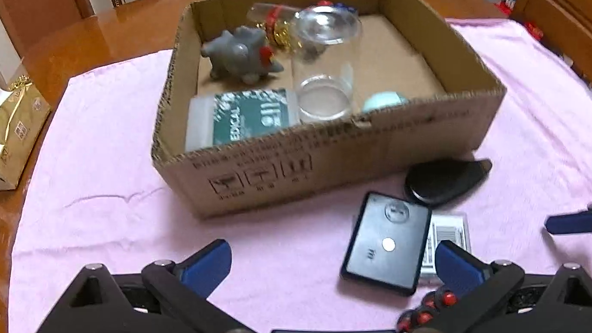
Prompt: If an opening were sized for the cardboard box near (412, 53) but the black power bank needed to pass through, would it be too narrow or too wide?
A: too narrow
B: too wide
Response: B: too wide

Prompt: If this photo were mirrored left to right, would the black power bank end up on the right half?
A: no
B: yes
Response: A: no

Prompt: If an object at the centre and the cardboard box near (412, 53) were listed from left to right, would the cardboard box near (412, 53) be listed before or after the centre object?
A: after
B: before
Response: A: after

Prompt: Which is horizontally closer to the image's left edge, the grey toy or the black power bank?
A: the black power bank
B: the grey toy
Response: B: the grey toy

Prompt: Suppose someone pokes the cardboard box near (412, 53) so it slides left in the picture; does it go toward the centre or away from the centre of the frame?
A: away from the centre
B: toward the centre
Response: B: toward the centre

